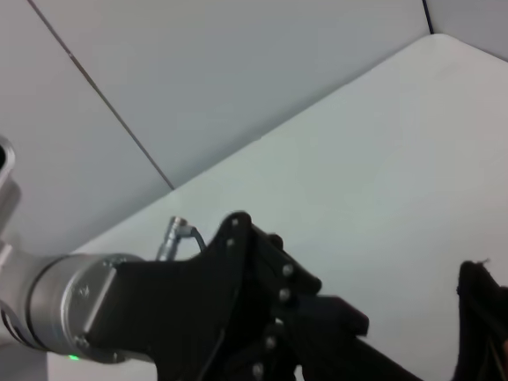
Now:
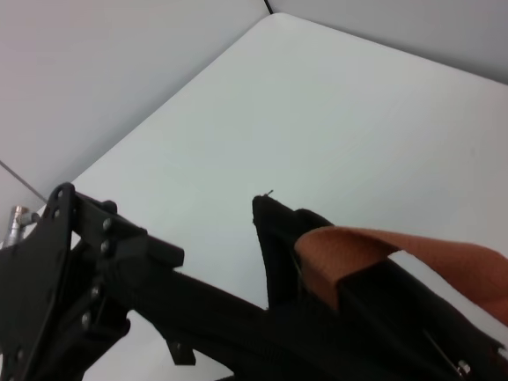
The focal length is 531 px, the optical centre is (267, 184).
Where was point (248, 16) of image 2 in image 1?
[408, 32]
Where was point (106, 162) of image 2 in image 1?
[238, 161]
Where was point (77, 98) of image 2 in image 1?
[221, 94]
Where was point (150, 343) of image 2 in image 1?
hidden
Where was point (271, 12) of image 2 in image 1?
[432, 32]
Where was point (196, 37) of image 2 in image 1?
[348, 48]
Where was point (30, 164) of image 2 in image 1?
[167, 151]
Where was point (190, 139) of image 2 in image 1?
[326, 153]
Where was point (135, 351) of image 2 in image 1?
hidden
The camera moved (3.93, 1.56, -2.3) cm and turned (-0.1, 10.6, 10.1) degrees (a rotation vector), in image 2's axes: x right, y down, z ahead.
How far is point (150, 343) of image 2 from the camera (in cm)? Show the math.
In image 1: hidden, so can't triangulate
Depth by eye ≈ 47.0 cm
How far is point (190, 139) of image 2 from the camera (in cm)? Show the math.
In image 1: (326, 153)
Lens distortion: small
Without the rotation = (326, 153) rotated by (0.1, -10.6, -10.1) degrees = (222, 151)
Shift in x = 222 − 190 = 32 px
Pixels from centre = 222 − 267 = -45 px
Depth = (focal length × move right − pixels from centre × move ahead) / shift = (531 × 3.93 − (-45) × (-2.3)) / 32 = (2086.83 − 103.5) / 32 = 1983.33 / 32 = 62.0 cm
